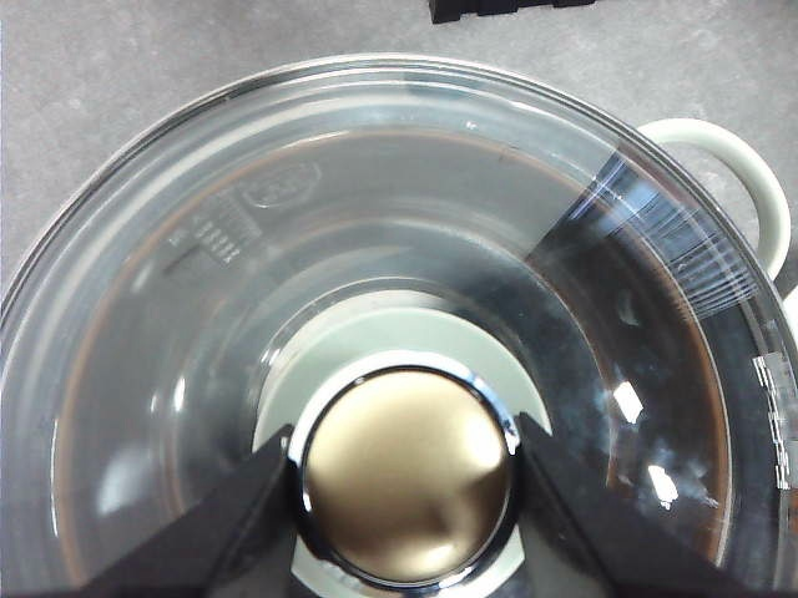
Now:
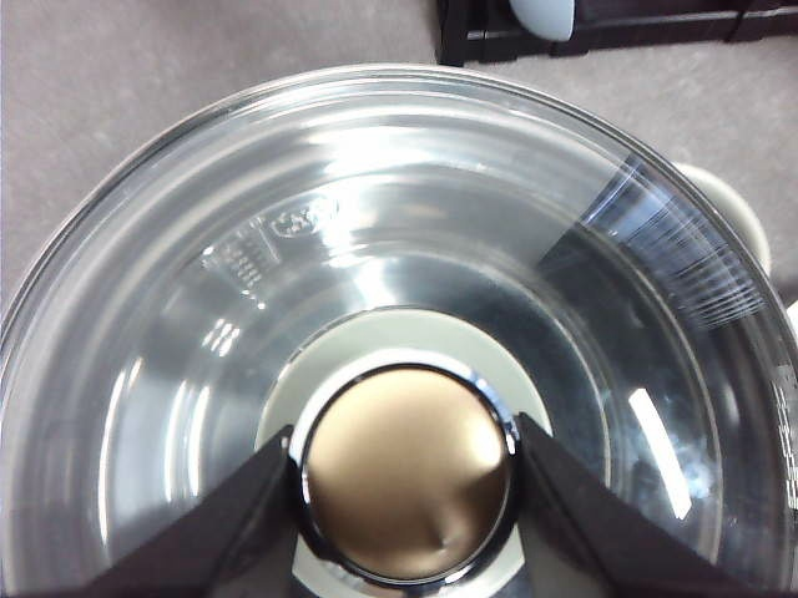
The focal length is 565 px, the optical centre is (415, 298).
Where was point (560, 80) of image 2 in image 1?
[565, 33]
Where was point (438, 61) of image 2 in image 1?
[432, 15]
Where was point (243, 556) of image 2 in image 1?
on the gripper
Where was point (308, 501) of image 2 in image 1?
moved
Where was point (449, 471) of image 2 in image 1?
moved
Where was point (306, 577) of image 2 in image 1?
on the gripper
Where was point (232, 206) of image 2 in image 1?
[192, 177]
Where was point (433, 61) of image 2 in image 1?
[427, 15]
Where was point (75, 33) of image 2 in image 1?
out of view
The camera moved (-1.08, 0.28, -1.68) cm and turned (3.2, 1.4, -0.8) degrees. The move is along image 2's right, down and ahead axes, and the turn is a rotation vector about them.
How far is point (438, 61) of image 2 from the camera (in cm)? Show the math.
Match in image 1: (432, 15)
Lens distortion: small
Without the rotation = (432, 15) rotated by (-3.2, -1.4, 0.8) degrees = (422, 54)
Shift in x = 422 − 438 = -16 px
Pixels from centre = 422 − 415 = 7 px
Depth = (focal length × move right − pixels from centre × move ahead) ÷ shift = (565 × (-1.08) − 7 × (-1.68)) ÷ (-16) = (-610.2 − (-11.76)) ÷ (-16) = -598.44 ÷ (-16) = 37.4 cm
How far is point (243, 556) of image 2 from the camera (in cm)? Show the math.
Match in image 1: it moves with the camera, so can't triangulate
Depth by eye ≈ 7.8 cm
